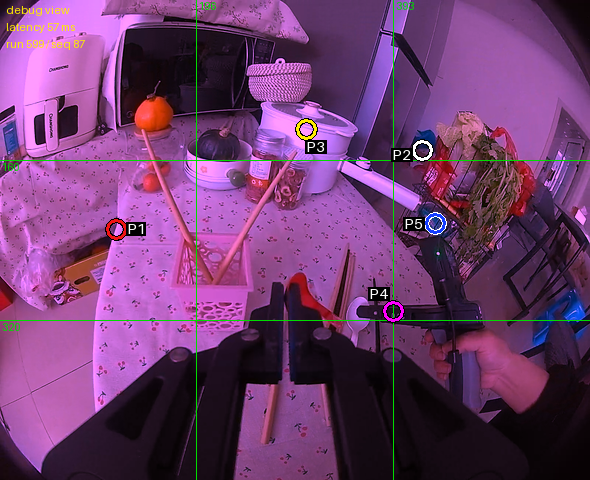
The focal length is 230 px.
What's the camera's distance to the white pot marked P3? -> About 41.2cm.
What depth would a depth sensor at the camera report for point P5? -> Roughly 51.1cm from the viewpoint.
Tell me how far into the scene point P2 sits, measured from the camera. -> Roughly 215.4cm from the viewpoint.
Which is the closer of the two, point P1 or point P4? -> Point P4 is nearer the lens.
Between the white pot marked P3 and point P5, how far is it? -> It comes to 41.3cm.
